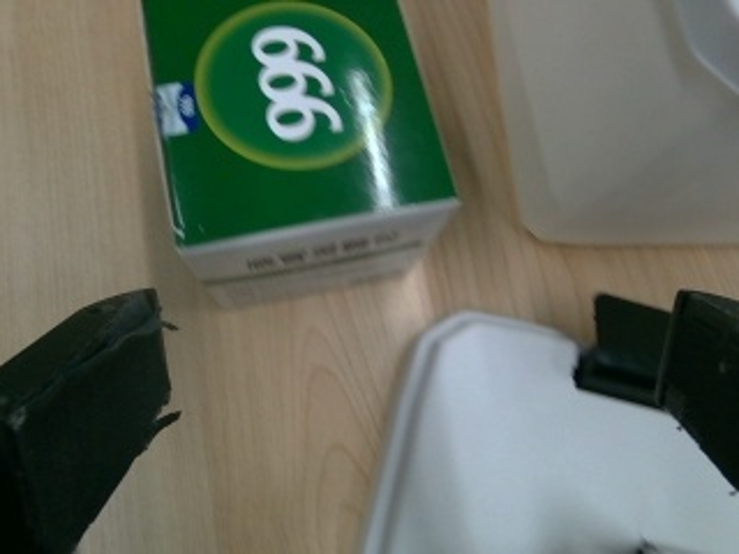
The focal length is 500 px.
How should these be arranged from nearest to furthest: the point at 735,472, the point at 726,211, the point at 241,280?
the point at 735,472 < the point at 241,280 < the point at 726,211

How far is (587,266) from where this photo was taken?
0.721 ft

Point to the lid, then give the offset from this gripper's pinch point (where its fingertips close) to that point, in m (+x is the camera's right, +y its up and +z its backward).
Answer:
(527, 451), offset (0.052, -0.061, -0.082)

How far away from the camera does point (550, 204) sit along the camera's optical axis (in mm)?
202

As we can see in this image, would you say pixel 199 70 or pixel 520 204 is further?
pixel 520 204

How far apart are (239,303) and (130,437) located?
0.378ft

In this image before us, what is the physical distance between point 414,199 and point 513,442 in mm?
112

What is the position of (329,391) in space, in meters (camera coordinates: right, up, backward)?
(-0.015, -0.044, -0.193)

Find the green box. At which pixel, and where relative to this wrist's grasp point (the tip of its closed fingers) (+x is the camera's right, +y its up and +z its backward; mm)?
(287, 114), offset (-32, 51, -25)

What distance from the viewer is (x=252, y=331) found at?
196 millimetres

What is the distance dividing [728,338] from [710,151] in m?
0.098

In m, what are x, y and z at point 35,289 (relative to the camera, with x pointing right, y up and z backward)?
(-0.127, -0.005, -0.191)

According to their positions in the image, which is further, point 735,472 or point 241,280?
point 241,280

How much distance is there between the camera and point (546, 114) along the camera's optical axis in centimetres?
20.6

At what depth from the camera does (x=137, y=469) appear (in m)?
0.178

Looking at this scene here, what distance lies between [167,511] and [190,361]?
5.3 centimetres

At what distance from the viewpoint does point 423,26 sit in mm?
244

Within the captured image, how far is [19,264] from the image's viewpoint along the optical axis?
7.58 inches

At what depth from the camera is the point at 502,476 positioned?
0.628 feet
